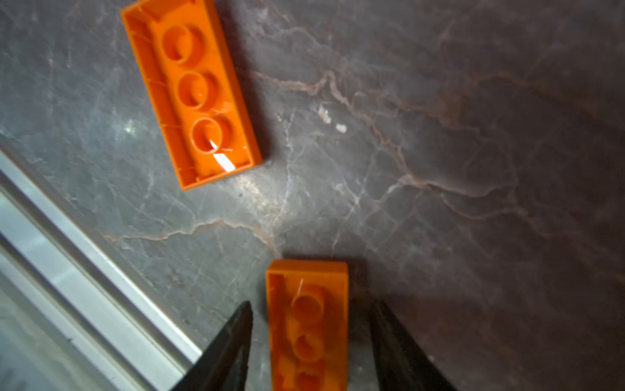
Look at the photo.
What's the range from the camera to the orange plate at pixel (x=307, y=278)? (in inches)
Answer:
Approx. 3.4 inches.
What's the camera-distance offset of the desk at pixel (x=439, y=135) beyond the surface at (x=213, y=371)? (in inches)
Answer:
Approx. 0.8 inches.
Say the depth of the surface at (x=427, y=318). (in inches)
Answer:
Approx. 3.7 inches.
